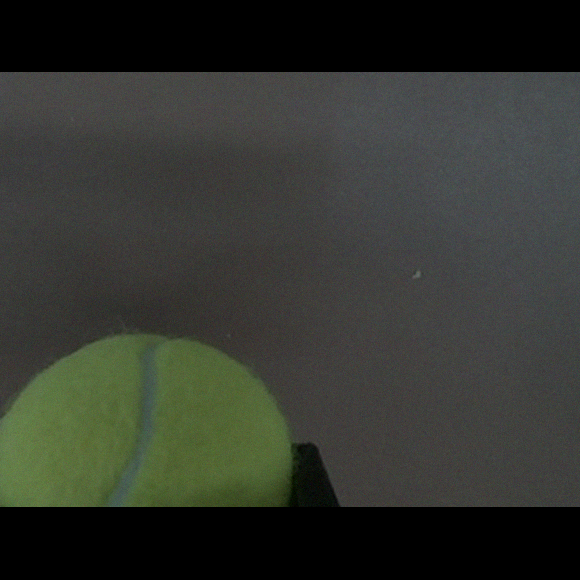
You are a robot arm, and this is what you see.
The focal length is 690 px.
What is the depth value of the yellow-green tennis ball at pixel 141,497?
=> 12.6 cm or so.
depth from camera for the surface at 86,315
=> Looks like 40.0 cm.
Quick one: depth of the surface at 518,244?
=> It's about 37.3 cm away.
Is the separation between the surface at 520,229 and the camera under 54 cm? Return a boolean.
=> True
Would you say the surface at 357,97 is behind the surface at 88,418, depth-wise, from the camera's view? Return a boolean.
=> True
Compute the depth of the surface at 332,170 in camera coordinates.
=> It's roughly 37.4 cm from the lens.
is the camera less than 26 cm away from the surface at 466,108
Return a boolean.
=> False
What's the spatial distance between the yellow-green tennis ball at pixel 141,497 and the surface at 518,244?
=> About 29.1 cm, straight-line.
